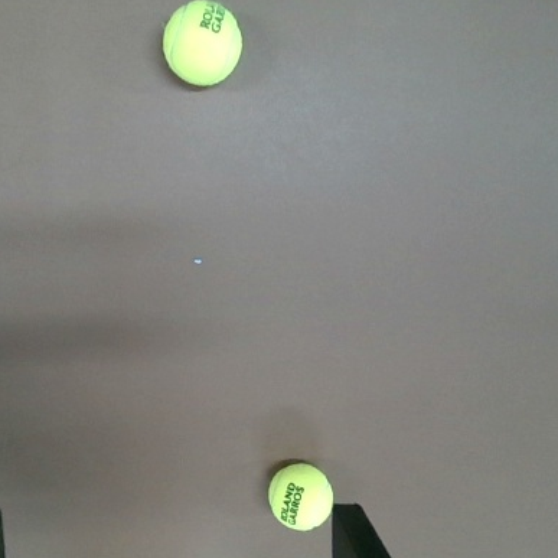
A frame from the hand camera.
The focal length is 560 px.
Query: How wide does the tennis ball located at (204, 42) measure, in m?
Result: 0.066
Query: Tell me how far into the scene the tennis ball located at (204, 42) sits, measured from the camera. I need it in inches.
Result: 18.1
